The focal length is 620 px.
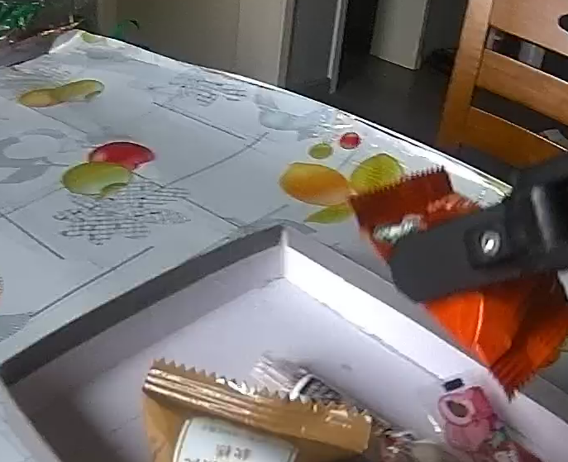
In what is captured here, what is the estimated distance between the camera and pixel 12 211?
422 millimetres

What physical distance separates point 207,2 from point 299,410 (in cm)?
239.6

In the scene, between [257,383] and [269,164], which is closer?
[257,383]

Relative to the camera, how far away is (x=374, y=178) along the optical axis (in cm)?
49.6

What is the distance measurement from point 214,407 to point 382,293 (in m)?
0.204

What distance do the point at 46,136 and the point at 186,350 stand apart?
1.003 ft

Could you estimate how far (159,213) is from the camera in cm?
43.6

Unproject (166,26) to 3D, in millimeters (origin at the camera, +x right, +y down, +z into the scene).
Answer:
(-417, -778, 2180)

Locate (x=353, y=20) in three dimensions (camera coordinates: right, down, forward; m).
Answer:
(0.376, -1.119, 3.098)

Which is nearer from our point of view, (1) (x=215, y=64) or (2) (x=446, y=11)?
(1) (x=215, y=64)

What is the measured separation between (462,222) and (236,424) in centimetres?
7.6

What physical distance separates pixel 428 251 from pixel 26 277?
283mm

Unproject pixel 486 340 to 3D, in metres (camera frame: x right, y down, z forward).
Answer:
(0.055, 0.028, 0.158)

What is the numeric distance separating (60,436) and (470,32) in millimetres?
995

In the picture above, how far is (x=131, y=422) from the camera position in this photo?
274mm

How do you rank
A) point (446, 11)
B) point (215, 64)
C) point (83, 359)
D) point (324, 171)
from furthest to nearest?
point (446, 11), point (215, 64), point (324, 171), point (83, 359)

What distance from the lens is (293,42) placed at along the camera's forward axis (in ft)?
8.402

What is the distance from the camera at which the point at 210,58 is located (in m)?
2.470

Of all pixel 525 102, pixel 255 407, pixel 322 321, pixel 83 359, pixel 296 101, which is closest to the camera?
pixel 255 407

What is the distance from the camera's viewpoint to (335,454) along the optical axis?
13.6 cm

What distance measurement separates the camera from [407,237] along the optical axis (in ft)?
0.537

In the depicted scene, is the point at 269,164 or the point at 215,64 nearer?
the point at 269,164

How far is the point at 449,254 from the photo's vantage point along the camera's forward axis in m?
0.155
